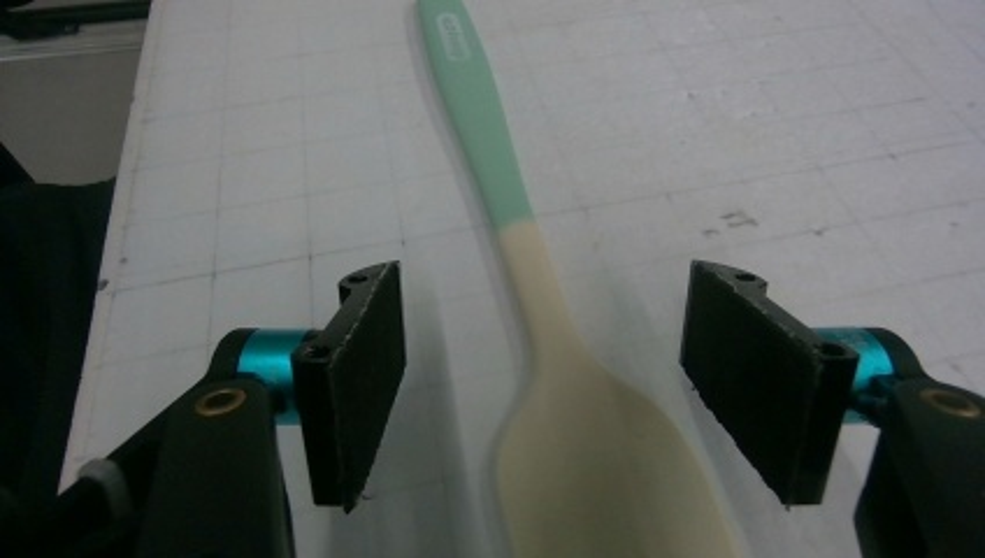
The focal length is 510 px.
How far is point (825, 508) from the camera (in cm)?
9.7
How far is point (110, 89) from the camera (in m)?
0.919
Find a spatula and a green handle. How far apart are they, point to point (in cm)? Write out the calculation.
Spatula: pixel (607, 496), depth ≈ 9.9 cm
Green handle: pixel (461, 63), depth ≈ 16.1 cm
Difference in the image plane ≈ 11.6 cm
Depth difference = 16.1 − 9.9 = 6.2 cm
Distance = √(difference in the image plane² + depth difference²) = √(11.6² + 6.2²) = 13.2 cm
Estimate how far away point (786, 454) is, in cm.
7.0
